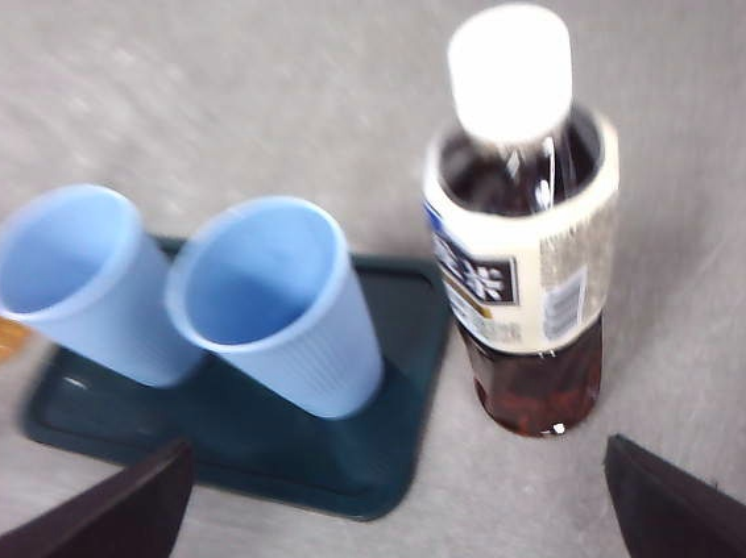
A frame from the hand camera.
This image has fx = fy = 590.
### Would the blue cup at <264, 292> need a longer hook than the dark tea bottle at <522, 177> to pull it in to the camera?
Yes.

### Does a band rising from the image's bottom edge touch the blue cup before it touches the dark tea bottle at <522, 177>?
Yes.

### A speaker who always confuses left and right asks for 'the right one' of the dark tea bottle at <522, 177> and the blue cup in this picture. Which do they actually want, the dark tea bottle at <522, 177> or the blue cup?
The blue cup.

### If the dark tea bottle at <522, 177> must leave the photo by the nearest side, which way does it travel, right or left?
Right.

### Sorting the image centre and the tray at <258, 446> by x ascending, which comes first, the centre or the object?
The object.

